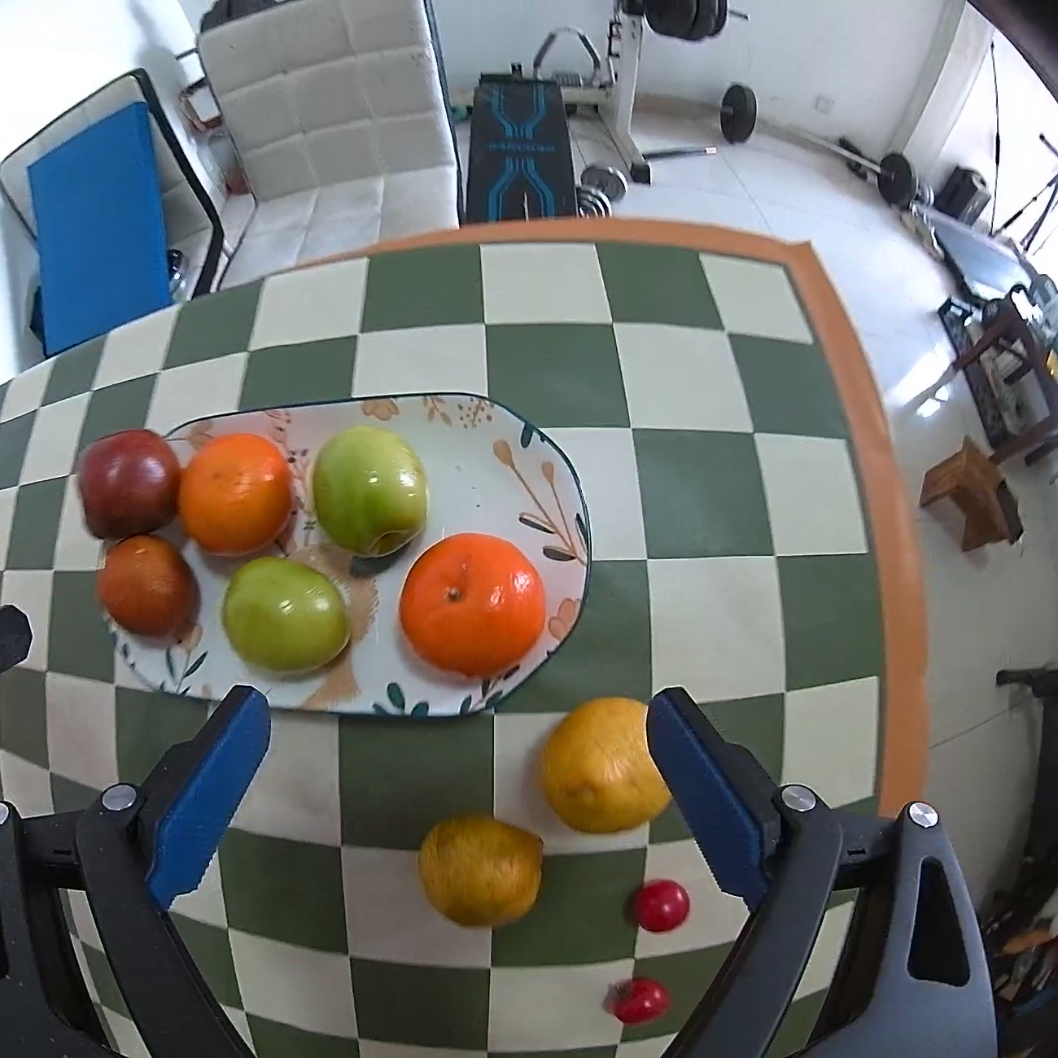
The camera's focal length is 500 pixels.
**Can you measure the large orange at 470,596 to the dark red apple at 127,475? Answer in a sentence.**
The dark red apple at 127,475 lies at a distance from the large orange at 470,596 of about 0.179 m.

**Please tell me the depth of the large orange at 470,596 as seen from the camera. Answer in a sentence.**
The camera sees the large orange at 470,596 at a depth of 0.195 m.

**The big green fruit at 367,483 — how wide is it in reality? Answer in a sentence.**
The real width of the big green fruit at 367,483 is roughly 0.052 m.

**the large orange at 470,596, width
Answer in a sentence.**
The estimated width of the large orange at 470,596 is 0.059 m.

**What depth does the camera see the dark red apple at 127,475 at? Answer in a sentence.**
In this image, the depth of the dark red apple at 127,475 is roughly 0.210 m.

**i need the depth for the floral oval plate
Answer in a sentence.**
The camera is separated from the floral oval plate by 0.253 m.

